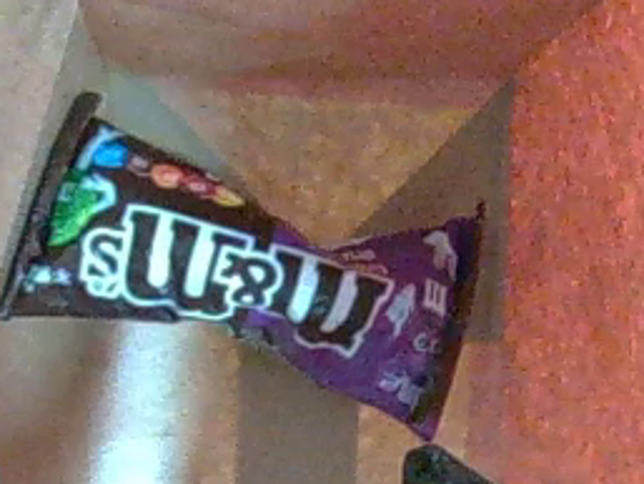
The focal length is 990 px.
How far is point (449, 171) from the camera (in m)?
0.253
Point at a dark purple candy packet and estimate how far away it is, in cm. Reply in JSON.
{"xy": [129, 234], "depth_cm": 22.8}
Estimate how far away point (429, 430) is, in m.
0.237
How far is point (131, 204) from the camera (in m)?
0.229
